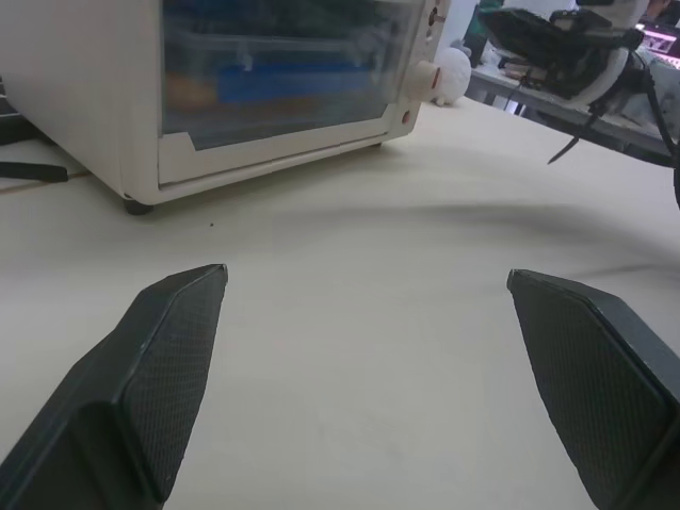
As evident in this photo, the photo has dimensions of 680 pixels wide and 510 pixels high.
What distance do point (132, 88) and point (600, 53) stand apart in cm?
33.3

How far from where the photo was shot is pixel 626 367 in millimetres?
63

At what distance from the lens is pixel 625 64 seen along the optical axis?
1.065 ft

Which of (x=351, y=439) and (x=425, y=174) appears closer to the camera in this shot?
(x=351, y=439)

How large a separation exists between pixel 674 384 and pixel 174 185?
24.2cm

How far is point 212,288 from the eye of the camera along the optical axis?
9.2 centimetres

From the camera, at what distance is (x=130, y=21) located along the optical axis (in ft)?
0.607

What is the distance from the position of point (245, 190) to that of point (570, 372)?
0.861 ft

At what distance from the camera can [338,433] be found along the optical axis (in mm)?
163

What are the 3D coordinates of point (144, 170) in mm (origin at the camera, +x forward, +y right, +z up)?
(224, -105, 45)

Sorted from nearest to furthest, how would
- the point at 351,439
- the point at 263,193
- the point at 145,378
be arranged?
the point at 145,378 → the point at 351,439 → the point at 263,193

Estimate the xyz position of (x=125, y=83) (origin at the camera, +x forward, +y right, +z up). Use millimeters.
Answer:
(199, -103, 82)

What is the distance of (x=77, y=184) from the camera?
27.0 cm

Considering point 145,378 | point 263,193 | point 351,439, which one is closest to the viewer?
point 145,378

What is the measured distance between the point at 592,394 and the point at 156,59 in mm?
220

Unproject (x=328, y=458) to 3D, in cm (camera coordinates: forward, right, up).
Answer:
(15.3, -0.4, -7.5)

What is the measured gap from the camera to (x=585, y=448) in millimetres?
72

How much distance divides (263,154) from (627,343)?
0.842ft

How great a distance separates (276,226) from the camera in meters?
0.275

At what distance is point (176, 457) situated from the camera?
0.234 ft

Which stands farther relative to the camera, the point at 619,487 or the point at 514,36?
the point at 514,36

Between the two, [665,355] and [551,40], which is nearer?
[665,355]

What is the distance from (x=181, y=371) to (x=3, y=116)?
324 mm
